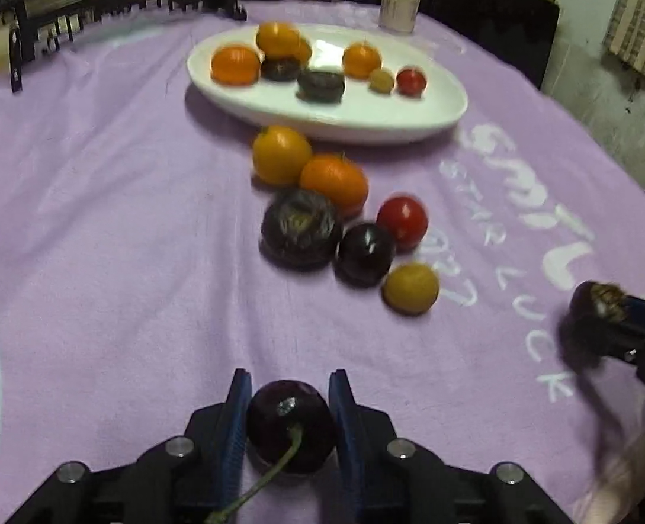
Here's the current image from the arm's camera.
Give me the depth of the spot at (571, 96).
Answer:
1261 mm.
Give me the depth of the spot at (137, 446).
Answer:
113 mm.
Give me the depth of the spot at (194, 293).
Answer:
163 mm.
